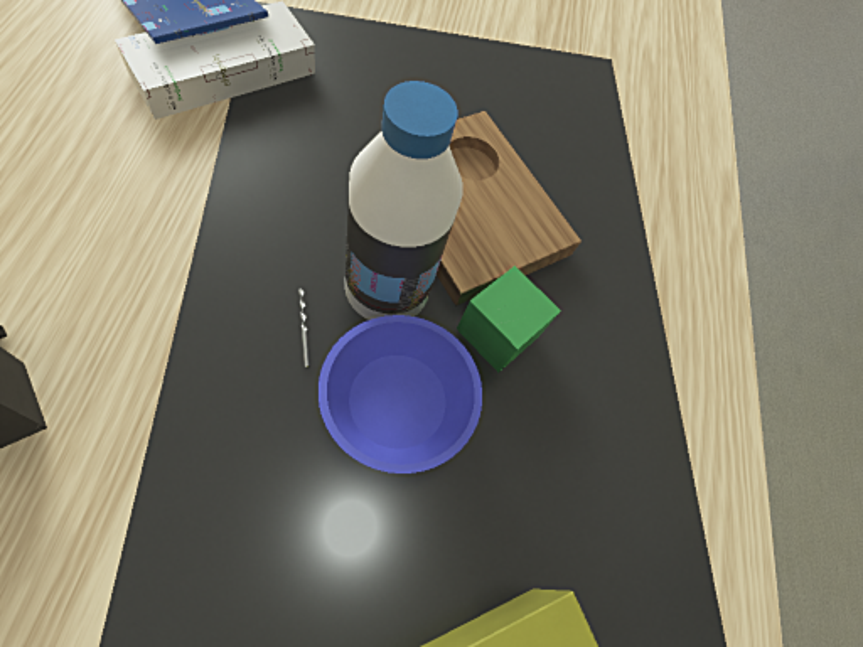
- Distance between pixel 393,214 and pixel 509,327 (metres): 0.103
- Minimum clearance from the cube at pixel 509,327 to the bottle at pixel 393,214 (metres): 0.025
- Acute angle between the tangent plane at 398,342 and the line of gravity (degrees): 35
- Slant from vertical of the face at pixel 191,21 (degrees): 75
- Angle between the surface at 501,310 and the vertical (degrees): 90
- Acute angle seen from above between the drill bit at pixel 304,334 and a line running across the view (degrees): 80
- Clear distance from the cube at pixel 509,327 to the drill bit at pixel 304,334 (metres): 0.093
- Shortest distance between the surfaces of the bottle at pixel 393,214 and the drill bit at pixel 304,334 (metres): 0.025
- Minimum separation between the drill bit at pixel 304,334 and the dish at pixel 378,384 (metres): 0.019
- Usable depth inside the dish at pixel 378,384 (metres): 0.021
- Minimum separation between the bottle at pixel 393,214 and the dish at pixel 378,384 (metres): 0.005
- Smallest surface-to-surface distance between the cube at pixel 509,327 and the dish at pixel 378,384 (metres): 0.016
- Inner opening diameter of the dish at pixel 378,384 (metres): 0.082
